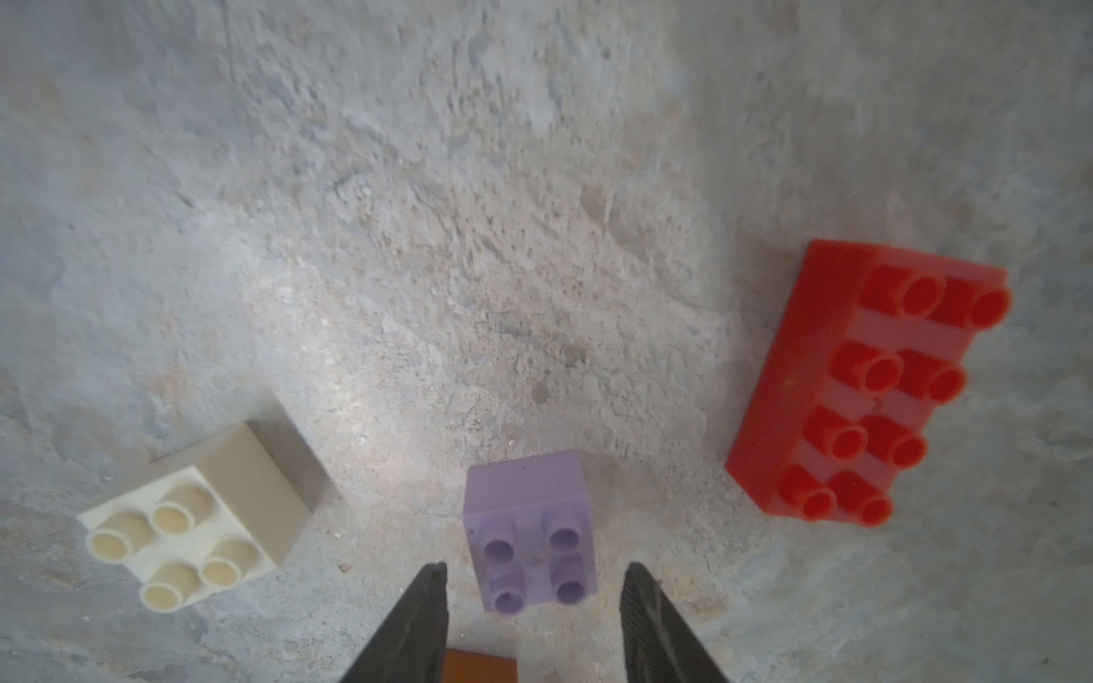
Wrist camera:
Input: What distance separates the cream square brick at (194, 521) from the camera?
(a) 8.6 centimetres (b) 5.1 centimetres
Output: a
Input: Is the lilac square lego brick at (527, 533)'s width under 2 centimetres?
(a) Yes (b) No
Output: b
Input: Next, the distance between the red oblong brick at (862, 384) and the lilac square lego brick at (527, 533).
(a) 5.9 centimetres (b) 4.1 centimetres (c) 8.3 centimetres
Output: c
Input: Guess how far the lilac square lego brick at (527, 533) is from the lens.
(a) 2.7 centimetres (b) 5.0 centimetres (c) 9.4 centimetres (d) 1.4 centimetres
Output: c
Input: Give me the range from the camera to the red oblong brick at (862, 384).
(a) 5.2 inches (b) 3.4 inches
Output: b
